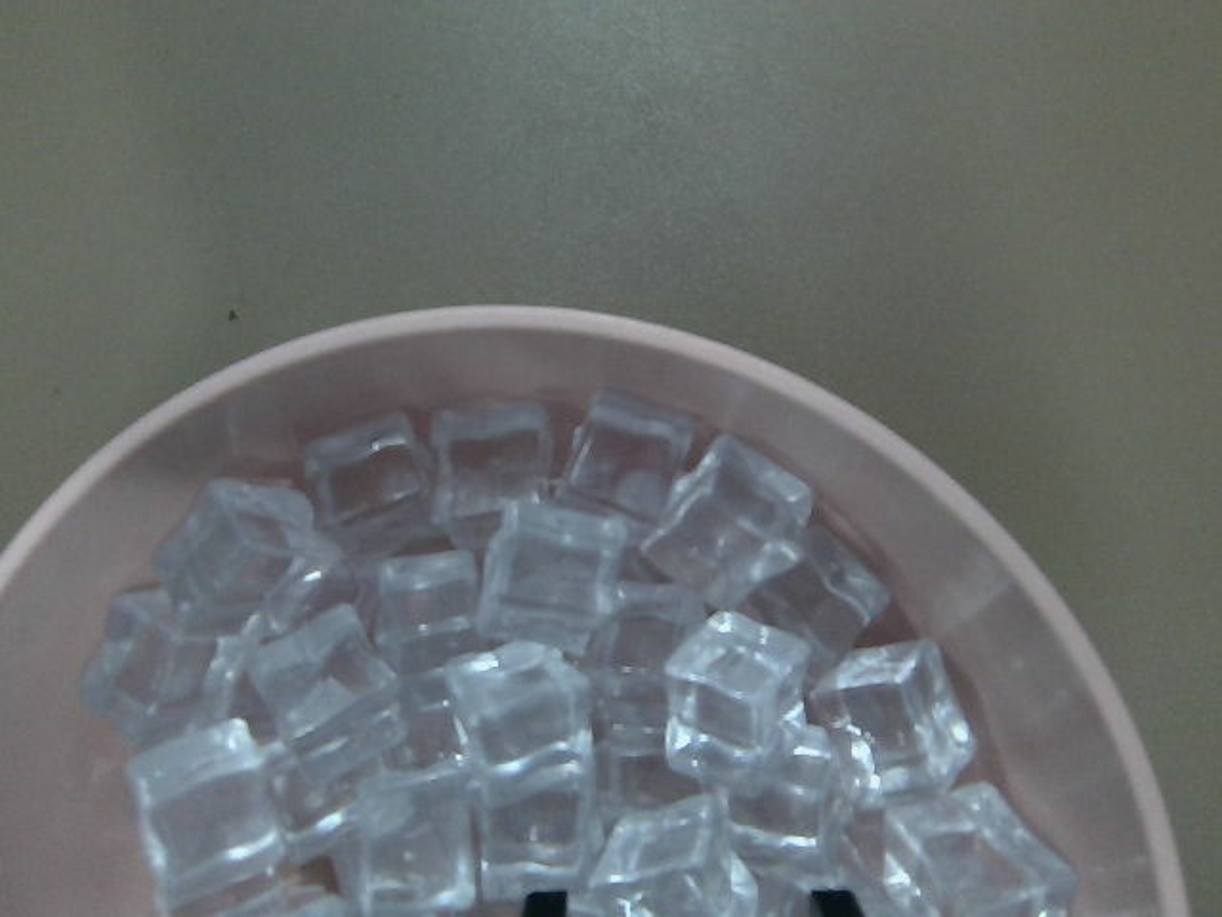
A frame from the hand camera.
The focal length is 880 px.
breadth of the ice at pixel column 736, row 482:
0.03 meters
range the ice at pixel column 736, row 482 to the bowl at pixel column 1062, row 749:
0.10 meters
